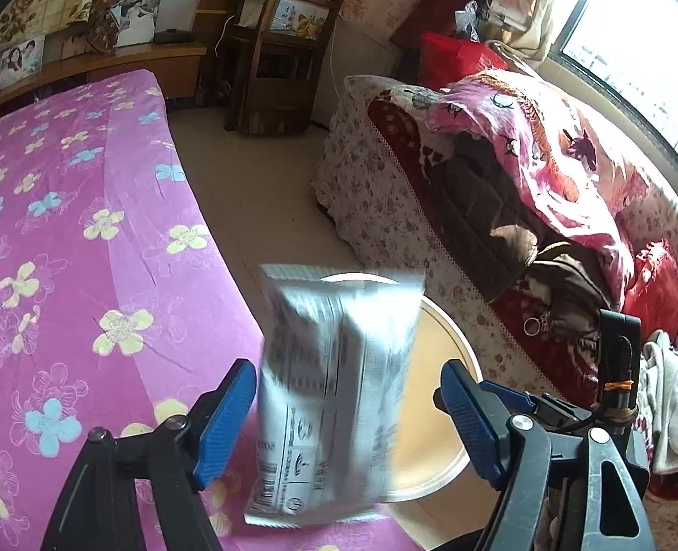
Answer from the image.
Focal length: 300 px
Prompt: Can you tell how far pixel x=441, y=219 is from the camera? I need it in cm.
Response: 55.3 cm

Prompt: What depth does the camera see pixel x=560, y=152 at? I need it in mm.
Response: 526 mm

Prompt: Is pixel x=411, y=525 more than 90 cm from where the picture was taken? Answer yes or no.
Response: no

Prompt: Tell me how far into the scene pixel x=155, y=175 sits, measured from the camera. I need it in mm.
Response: 243 mm

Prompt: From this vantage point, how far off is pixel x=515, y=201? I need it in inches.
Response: 19.5 in

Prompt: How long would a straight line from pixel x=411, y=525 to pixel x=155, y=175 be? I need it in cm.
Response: 75.4 cm

